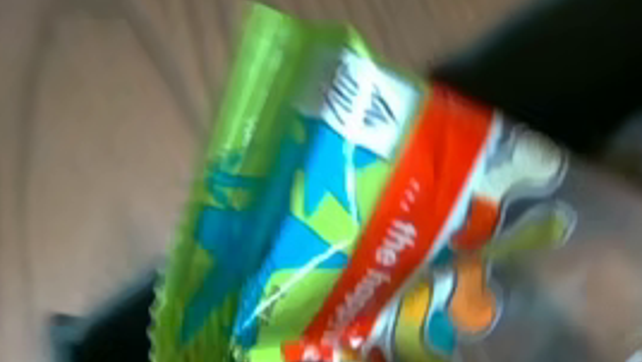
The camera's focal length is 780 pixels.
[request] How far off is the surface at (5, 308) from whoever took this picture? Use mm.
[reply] around 237mm
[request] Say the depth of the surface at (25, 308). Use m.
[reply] around 0.234m
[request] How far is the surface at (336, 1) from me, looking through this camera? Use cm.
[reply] around 21.4cm
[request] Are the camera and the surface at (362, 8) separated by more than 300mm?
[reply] nope
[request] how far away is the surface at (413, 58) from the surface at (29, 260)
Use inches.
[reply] around 5.2in
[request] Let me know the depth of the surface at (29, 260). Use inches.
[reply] around 9.4in
